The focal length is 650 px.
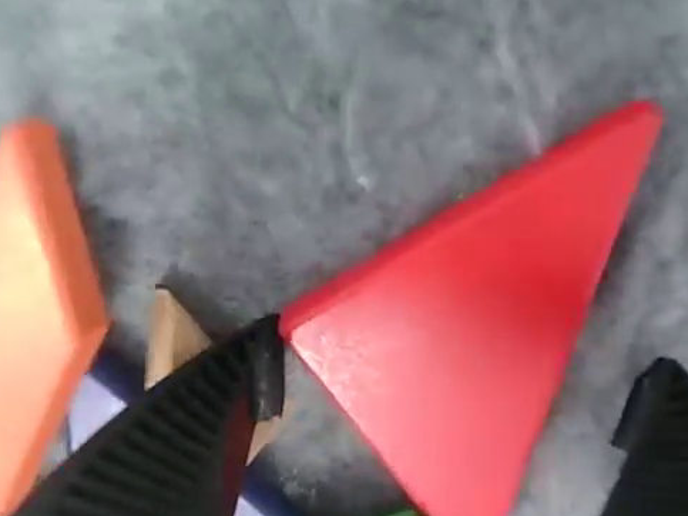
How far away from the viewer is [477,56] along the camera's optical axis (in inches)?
3.79

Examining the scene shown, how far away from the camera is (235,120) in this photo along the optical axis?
102 mm

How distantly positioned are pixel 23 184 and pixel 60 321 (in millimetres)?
22

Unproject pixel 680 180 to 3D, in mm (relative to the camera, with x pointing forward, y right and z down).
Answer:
(104, 52, -12)

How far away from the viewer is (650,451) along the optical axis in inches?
3.75

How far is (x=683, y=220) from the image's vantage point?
0.351ft

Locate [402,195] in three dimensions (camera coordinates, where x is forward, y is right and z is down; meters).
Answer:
(0.107, 0.010, -0.010)

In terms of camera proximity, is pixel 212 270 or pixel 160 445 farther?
pixel 212 270

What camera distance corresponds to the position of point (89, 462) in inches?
3.36

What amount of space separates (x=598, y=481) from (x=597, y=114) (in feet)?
0.240

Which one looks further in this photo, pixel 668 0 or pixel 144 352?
pixel 144 352

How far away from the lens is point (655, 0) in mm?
93

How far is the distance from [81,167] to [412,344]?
0.208 feet

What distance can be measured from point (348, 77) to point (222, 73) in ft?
0.064

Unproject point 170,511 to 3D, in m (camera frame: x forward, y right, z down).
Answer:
(0.083, -0.022, 0.032)

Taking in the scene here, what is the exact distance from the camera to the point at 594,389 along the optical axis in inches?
4.81

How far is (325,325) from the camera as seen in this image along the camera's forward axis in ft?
0.365

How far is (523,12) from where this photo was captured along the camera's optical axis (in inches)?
3.68

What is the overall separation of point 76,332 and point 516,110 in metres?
0.077

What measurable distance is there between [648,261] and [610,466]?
4.4cm

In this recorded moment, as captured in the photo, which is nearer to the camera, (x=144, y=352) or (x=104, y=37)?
(x=104, y=37)
